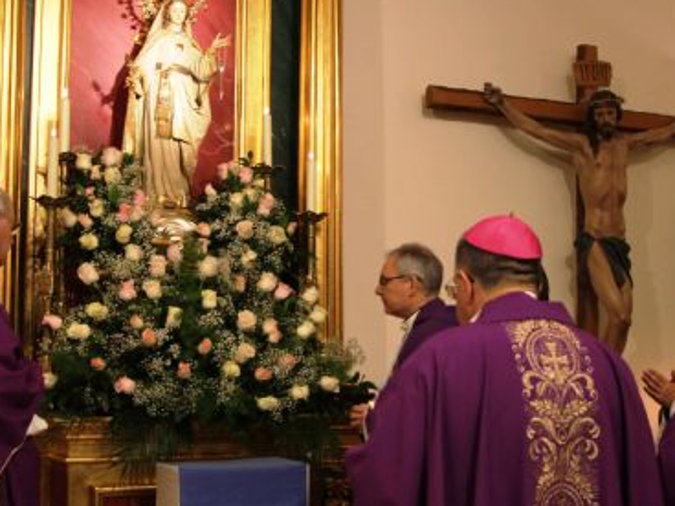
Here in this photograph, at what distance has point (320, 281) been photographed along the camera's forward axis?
22.3 feet

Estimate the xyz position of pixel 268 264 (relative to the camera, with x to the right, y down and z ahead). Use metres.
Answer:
(-0.33, 0.06, 6.18)

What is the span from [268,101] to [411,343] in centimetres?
214

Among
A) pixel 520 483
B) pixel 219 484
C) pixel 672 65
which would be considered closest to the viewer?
pixel 520 483

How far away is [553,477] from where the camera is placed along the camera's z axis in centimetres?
353

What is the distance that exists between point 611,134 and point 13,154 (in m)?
3.73

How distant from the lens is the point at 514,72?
8.09m

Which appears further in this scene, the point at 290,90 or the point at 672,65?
the point at 672,65

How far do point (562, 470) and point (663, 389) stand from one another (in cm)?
100

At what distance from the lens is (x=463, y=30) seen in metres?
7.94

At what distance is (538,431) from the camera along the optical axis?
3539 millimetres

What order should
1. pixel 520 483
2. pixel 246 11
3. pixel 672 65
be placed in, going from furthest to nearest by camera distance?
pixel 672 65 > pixel 246 11 > pixel 520 483

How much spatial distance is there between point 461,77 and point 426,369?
4644mm

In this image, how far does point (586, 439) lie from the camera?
3.59 metres

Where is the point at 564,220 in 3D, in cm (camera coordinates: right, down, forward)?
(143, -20, 819)

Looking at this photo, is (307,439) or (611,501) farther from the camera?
(307,439)

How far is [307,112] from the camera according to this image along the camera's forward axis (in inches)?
274

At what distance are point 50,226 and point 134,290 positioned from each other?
79 centimetres

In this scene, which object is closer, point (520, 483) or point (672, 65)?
point (520, 483)

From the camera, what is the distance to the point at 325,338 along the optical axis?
6700mm

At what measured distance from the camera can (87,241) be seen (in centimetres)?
580

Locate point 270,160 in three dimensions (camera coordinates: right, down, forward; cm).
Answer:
(-35, -49, 691)

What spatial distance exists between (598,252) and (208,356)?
3236 millimetres
